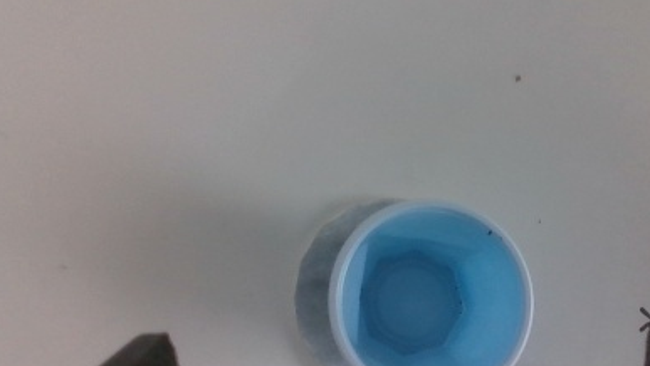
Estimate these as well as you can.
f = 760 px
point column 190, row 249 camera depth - 33.8 cm
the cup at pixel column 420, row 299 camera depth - 33.7 cm
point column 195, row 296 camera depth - 33.5 cm
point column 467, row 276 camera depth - 33.5 cm
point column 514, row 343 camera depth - 29.4 cm
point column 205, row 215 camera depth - 34.2 cm
